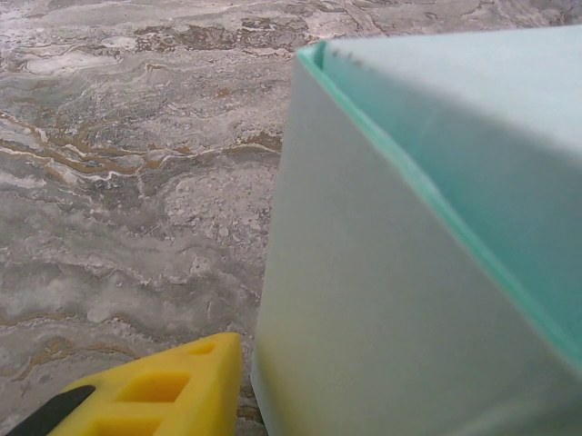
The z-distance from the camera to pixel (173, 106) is 18 centimeters.
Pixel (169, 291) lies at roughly 12 centimeters from the camera.
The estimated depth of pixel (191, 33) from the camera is 22 centimeters.
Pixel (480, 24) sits 34 centimeters from the camera.
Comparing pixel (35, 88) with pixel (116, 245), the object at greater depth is pixel (35, 88).
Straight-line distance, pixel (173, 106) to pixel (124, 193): 6 centimeters.
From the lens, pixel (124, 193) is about 14 centimeters away.
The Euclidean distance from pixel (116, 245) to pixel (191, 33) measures 15 centimeters.
